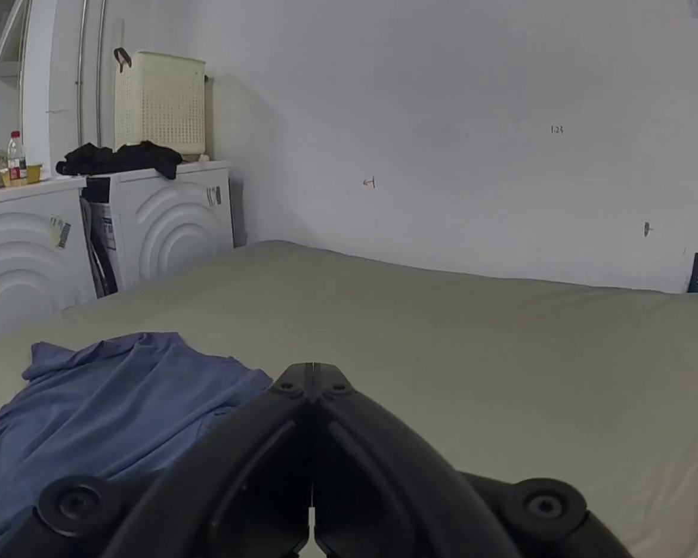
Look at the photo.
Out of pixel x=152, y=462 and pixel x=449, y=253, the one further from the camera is pixel x=449, y=253.
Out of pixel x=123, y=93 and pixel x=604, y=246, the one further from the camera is pixel x=123, y=93.
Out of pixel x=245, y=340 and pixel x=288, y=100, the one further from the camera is pixel x=288, y=100.
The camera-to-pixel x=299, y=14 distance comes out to 105.8 cm.
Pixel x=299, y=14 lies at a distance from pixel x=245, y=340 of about 124.0 cm.
